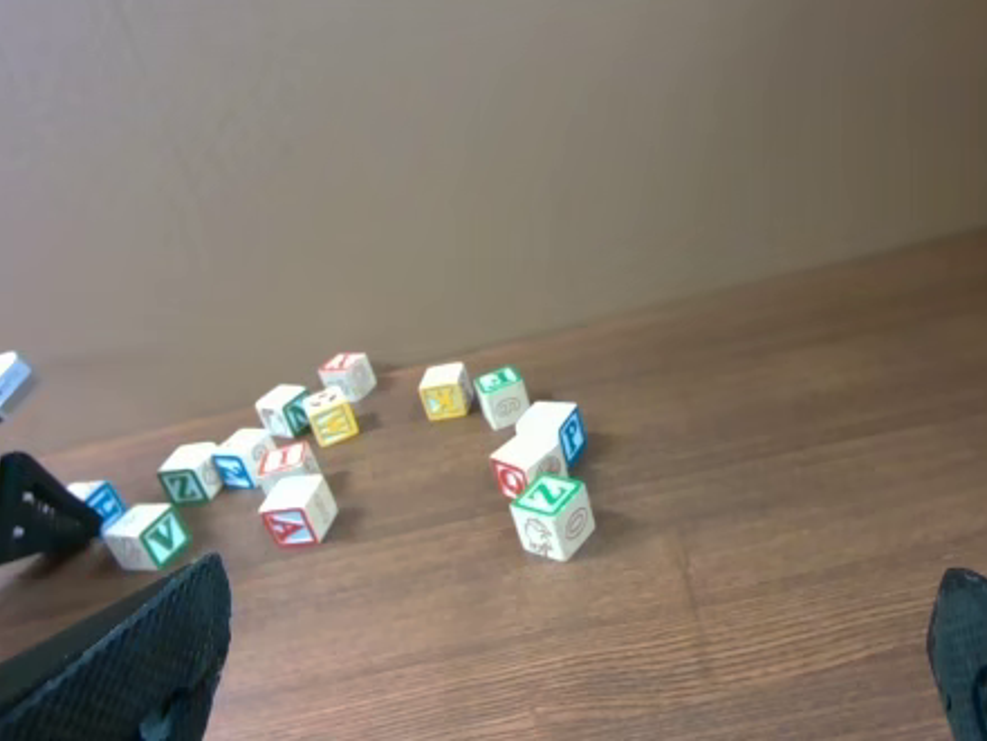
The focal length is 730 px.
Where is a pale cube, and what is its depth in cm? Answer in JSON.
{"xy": [555, 524], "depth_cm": 37.1}
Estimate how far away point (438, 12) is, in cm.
53.1
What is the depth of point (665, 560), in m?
0.366
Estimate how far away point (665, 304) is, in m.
0.648
